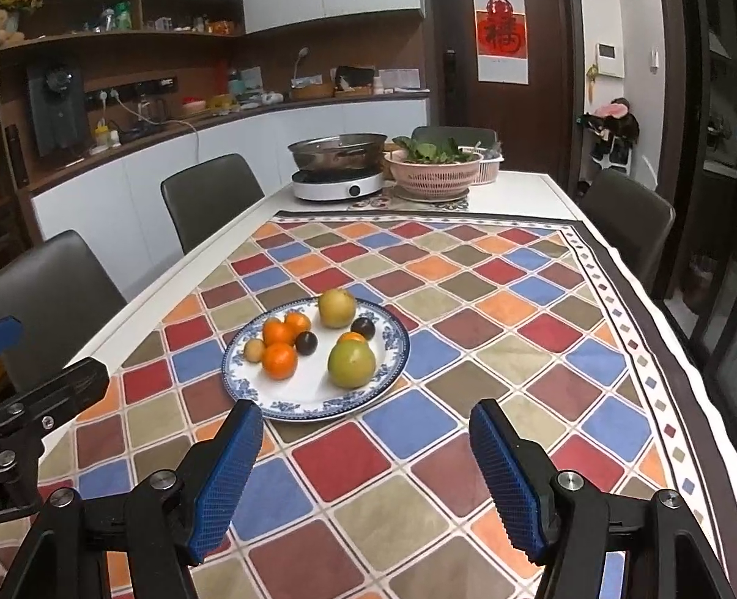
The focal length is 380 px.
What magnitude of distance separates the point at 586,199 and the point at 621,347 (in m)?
0.61

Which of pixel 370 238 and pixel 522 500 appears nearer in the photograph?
pixel 522 500

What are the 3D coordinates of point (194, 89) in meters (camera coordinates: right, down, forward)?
(-1.026, -1.246, 1.805)

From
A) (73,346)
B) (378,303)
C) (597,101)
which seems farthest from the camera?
(597,101)

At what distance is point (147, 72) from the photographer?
1419 millimetres

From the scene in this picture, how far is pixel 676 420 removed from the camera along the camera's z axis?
0.950 ft

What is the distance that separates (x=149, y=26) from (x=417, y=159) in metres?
1.62

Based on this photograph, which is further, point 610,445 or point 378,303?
point 378,303

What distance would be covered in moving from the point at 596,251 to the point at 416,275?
0.37m

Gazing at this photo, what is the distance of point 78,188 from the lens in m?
0.85

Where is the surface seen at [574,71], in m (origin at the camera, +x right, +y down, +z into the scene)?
(1.252, -1.387, 1.730)

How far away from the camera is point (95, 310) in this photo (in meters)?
0.79

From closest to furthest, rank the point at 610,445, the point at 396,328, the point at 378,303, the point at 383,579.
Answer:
1. the point at 383,579
2. the point at 610,445
3. the point at 396,328
4. the point at 378,303

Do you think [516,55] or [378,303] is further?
[516,55]

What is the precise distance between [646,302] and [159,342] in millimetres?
733

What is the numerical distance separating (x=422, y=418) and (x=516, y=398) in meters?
0.10

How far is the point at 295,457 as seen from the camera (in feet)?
1.04

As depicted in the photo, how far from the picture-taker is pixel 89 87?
1113 mm

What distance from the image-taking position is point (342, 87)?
6.438ft

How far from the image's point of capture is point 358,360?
36.5 centimetres

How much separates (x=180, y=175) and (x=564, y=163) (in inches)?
87.73

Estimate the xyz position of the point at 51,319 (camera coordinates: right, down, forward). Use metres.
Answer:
(-0.770, 0.047, 0.675)

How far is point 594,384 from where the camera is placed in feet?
1.17
